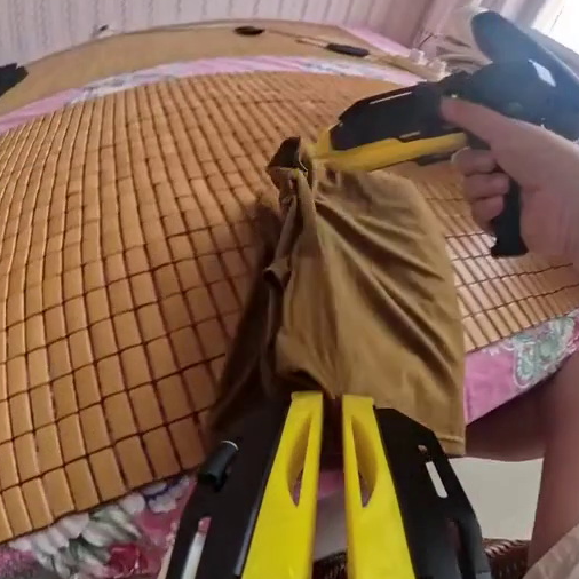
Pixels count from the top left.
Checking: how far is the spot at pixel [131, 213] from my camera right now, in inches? approx. 16.6 in
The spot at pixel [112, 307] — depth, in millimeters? approx. 326 mm
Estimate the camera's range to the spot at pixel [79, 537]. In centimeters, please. approx. 19.2 cm
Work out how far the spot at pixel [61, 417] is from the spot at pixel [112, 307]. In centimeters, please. approx. 12.4 cm
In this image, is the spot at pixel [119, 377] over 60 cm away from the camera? no
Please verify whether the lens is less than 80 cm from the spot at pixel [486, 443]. yes
